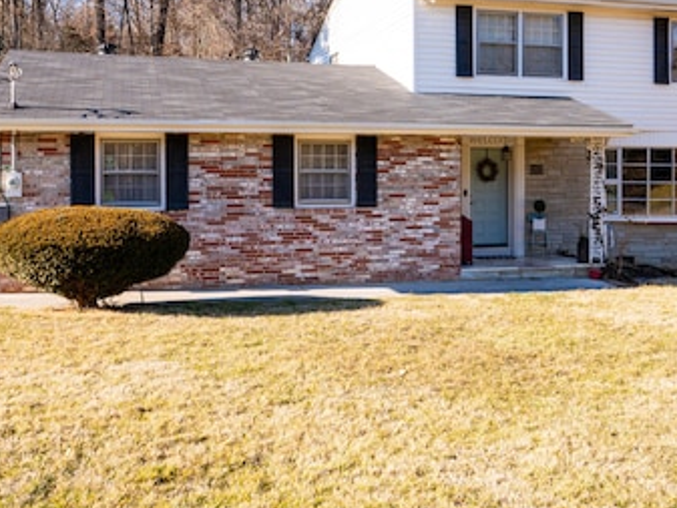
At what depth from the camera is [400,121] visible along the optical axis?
11.2 metres

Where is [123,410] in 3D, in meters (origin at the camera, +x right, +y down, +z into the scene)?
(-1.58, 1.14, 5.50)

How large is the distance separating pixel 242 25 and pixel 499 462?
86.6ft

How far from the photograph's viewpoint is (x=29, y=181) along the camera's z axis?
10.5 m

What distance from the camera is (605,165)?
45.3 feet

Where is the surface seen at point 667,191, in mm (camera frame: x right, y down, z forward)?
(6572, -1256, 14423)

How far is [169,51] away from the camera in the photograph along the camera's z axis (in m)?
29.0

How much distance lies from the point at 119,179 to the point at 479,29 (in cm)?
696

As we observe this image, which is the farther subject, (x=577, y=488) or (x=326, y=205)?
(x=326, y=205)

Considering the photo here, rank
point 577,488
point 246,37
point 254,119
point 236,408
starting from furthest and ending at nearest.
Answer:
point 246,37 → point 254,119 → point 236,408 → point 577,488

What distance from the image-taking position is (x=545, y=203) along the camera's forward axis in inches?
551

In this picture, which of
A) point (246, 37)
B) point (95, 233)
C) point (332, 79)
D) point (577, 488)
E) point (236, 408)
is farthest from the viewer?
point (246, 37)

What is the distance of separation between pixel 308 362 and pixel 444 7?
836 cm

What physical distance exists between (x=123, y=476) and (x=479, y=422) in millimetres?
2457

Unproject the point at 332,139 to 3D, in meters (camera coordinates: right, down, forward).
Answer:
(-0.10, -1.86, 11.65)

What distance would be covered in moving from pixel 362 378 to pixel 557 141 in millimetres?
9031

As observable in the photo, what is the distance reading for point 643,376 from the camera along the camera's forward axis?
21.4 ft

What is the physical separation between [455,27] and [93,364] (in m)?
9.11

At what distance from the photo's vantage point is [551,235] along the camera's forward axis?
14123 mm

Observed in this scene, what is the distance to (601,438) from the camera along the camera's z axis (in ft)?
16.6

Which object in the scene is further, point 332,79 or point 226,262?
point 332,79

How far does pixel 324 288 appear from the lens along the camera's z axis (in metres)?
11.4

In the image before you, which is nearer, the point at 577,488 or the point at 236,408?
the point at 577,488
